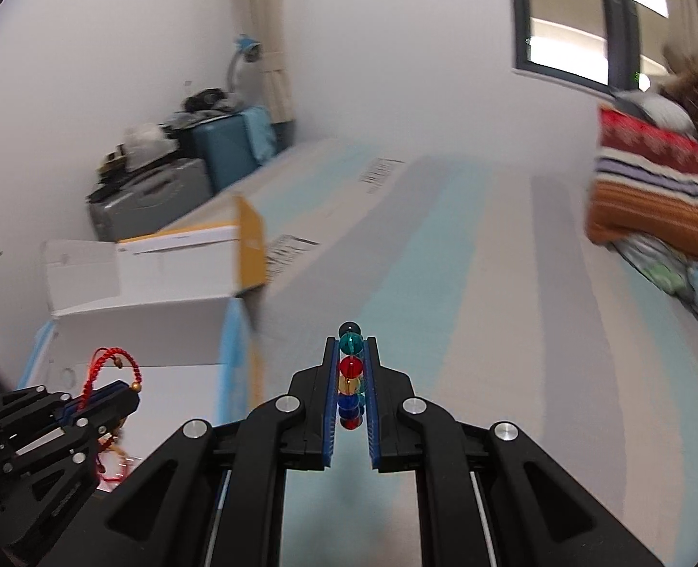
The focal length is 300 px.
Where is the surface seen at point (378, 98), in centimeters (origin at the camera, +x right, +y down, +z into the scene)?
(11.7, -75.3, 103.9)

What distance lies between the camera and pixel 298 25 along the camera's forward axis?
3.056ft

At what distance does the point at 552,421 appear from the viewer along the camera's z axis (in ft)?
0.914

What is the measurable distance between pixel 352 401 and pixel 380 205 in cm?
73.4

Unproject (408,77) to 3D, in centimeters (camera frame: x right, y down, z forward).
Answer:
(23.0, -80.1, 94.0)

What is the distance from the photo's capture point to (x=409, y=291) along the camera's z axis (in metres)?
0.504

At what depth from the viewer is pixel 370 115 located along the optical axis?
43.22 inches

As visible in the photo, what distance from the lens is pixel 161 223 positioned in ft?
2.746

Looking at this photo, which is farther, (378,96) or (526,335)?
(378,96)

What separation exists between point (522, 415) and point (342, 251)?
45.6cm

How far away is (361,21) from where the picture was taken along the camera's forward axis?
0.853 m

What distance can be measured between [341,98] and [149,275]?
1042 millimetres

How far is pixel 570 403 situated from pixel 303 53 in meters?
1.467

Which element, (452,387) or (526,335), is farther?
(526,335)

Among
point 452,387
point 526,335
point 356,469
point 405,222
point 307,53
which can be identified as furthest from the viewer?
point 307,53

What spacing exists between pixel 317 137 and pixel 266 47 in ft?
1.654

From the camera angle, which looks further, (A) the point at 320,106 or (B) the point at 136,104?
(A) the point at 320,106

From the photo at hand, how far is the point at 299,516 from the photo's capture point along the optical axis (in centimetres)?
22.8

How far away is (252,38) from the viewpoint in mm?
934

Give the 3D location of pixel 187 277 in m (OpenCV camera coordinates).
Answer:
(-0.315, -0.010, 0.522)

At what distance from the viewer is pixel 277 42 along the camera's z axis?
947mm

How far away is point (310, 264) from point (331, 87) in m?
0.950

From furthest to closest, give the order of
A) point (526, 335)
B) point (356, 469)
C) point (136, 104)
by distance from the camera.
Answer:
point (136, 104)
point (526, 335)
point (356, 469)
